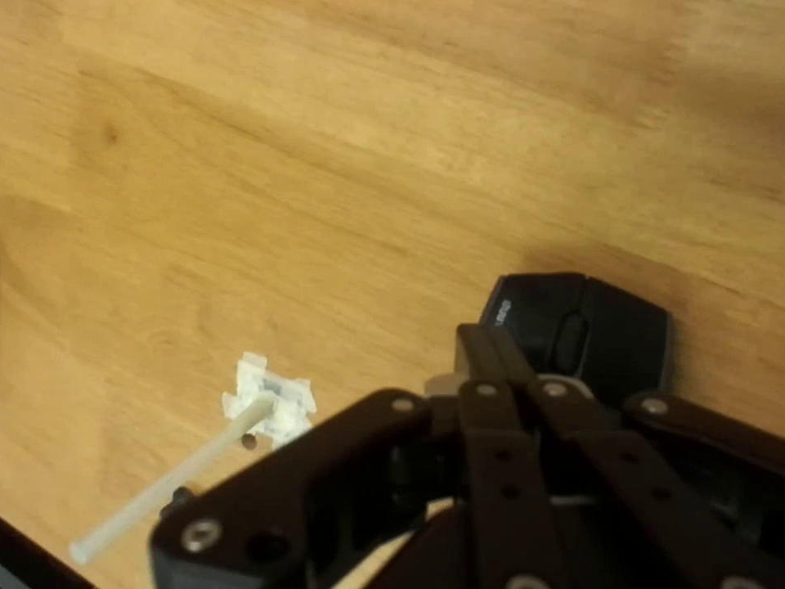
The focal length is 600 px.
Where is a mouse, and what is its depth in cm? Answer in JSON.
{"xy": [589, 332], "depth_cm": 17.7}
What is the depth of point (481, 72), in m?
0.197
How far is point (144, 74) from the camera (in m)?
0.254
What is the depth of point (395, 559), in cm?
8.5
